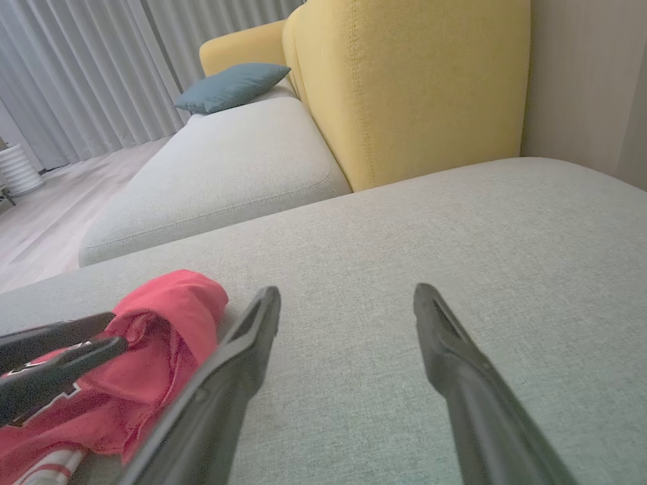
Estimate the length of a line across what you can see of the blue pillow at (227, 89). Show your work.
Physical size ≈ 54.4 cm
Edges: (183, 108), (283, 66)
Size in pixels = √((283 − 183)² + (108 − 66)²) = 108 px
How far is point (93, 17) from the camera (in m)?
2.80
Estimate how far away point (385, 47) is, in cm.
47.2
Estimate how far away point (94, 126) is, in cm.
326.2
